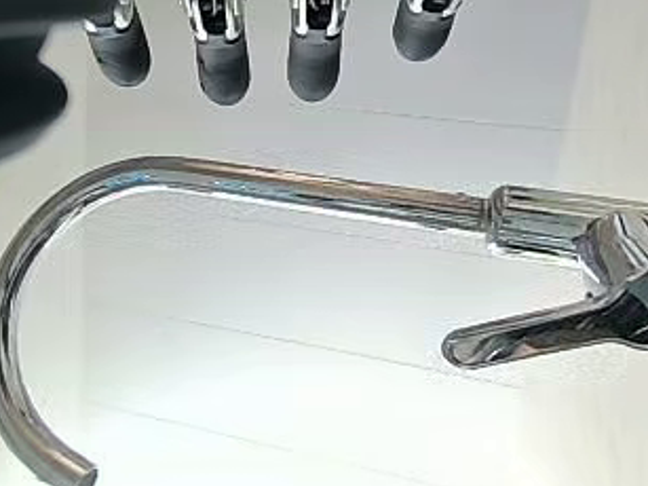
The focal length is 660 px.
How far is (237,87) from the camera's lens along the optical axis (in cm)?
19.3

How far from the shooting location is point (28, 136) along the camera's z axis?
62 mm

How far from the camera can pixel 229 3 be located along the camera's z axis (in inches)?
6.14

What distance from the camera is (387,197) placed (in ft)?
1.349

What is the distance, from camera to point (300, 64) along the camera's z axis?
200mm

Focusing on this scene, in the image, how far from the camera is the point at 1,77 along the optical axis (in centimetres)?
5.8

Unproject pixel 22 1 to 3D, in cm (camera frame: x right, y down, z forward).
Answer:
(-2.7, -2.1, 5.5)

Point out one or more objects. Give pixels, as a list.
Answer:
- single chrome tap [332, 195]

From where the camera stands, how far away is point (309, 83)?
0.671 feet

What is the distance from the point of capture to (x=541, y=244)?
0.387m

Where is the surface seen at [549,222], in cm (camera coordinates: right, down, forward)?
(12.6, -1.2, 38.6)
